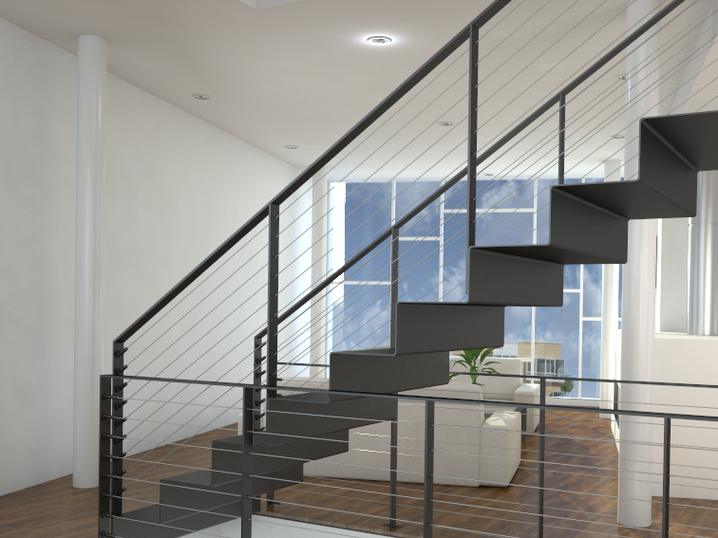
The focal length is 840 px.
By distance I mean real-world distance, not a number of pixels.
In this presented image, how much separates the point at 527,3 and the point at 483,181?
17.2 feet

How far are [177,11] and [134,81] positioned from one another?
1.39 meters

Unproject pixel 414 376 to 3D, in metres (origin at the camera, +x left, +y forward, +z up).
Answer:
(-0.22, 3.25, -0.42)

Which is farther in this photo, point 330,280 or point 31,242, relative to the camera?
point 31,242

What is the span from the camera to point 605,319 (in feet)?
25.4

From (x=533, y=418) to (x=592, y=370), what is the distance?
7.96 feet

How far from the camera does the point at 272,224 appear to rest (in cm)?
290

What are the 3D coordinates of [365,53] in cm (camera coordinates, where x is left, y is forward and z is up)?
(-4, 479, 120)

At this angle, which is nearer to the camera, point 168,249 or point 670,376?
point 670,376

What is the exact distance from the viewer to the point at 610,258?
2.95 meters

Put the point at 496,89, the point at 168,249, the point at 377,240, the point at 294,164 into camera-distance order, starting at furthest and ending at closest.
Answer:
the point at 294,164
the point at 168,249
the point at 496,89
the point at 377,240

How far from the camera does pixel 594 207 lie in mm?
2764

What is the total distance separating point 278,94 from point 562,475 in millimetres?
3071

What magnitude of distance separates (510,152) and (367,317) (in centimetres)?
275

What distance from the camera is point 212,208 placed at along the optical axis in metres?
6.70

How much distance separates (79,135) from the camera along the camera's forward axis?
457 cm

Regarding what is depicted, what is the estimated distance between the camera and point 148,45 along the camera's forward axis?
15.5ft

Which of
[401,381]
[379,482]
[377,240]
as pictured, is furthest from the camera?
[379,482]

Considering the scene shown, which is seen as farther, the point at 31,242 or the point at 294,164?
the point at 294,164

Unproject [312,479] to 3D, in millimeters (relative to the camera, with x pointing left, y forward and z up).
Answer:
(262, 4738, -1200)

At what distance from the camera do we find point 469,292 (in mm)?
2500

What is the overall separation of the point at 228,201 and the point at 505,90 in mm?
2594

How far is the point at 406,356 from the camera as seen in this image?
10.5 ft
